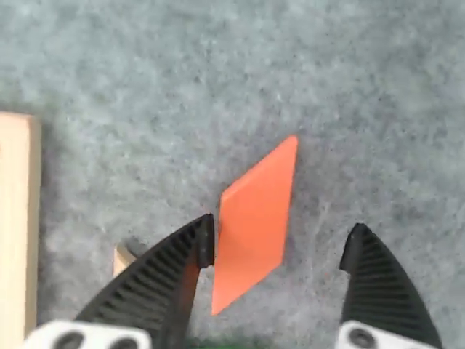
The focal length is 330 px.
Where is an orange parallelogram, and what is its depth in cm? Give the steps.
Position in the image: (254, 219)
Edge pixels: (219, 220), (287, 229)
Span in pixels = √((287 - 219)² + (229 - 220)²) = 69 px
Real span ≈ 2.5 cm
Distance = focal length · real span / span in pixels = 330 · 2.5 / 69 = 12.0 cm
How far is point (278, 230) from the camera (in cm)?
11.8
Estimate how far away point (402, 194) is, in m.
0.131
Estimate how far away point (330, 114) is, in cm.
12.2
